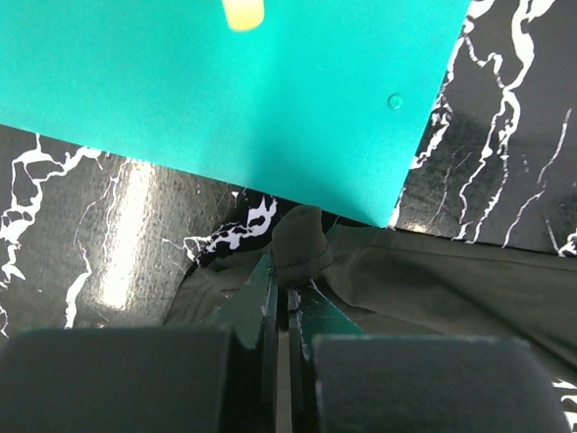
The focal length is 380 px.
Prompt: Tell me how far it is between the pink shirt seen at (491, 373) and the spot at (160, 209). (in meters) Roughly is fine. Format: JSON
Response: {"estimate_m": null}

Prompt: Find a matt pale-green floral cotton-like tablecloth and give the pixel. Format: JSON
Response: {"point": null}

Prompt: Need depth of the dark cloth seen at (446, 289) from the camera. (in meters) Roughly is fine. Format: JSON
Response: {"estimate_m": 0.30}

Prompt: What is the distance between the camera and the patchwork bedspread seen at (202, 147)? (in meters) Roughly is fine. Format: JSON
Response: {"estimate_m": null}

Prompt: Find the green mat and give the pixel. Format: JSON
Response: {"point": [222, 92]}

